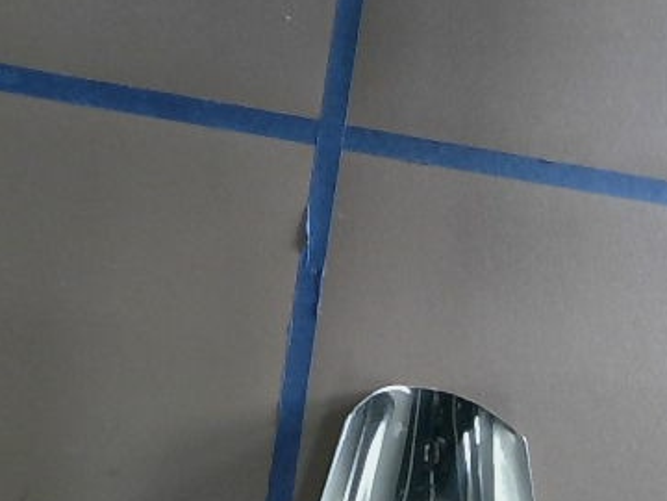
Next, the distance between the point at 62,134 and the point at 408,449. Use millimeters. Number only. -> 174
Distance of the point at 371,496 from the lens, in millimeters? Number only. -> 309
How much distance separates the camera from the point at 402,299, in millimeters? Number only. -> 334
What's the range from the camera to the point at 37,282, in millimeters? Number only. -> 320
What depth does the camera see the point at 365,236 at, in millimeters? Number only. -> 334
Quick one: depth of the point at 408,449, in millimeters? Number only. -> 313
